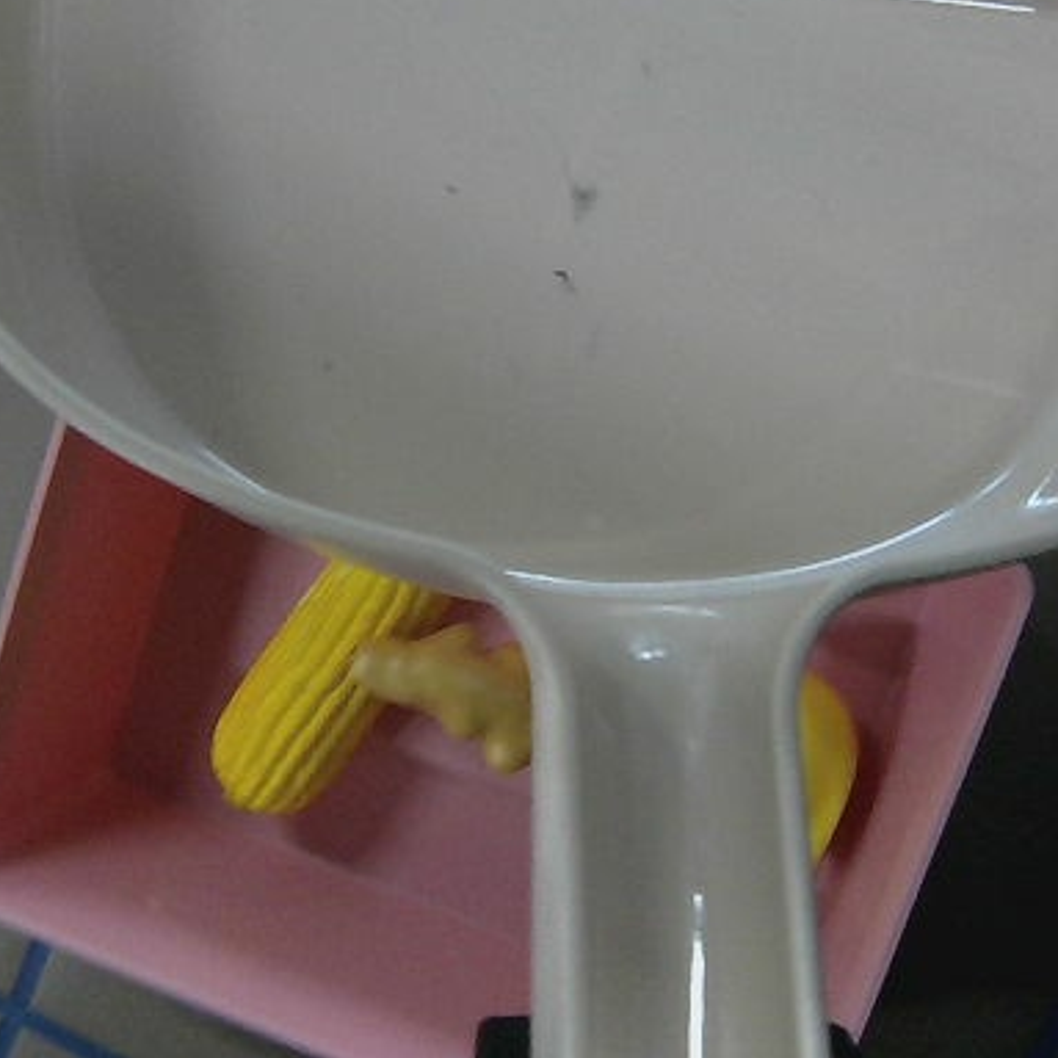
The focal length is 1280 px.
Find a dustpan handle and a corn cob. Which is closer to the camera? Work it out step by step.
Dustpan handle: pixel (675, 948), depth ~ 13.9 cm
Corn cob: pixel (294, 716), depth ~ 49.9 cm
Comparison: 13.9 < 49.9
Closer to the camera: dustpan handle
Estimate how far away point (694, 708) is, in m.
0.151
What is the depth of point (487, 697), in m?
0.486
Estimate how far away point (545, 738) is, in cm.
15.0
